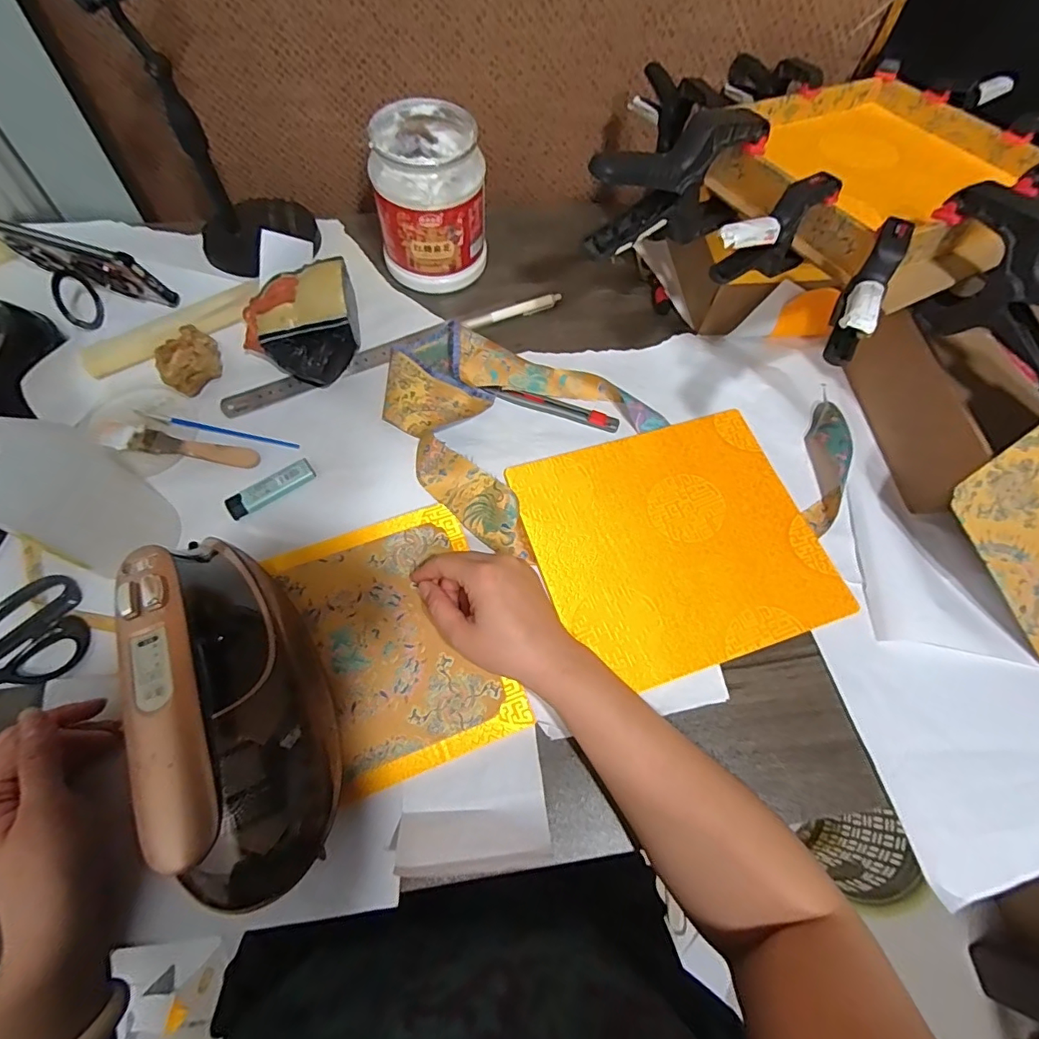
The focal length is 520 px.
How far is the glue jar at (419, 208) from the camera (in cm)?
53.9
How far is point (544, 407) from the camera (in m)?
0.51
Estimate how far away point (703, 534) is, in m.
0.46
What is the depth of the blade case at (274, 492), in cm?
46.0
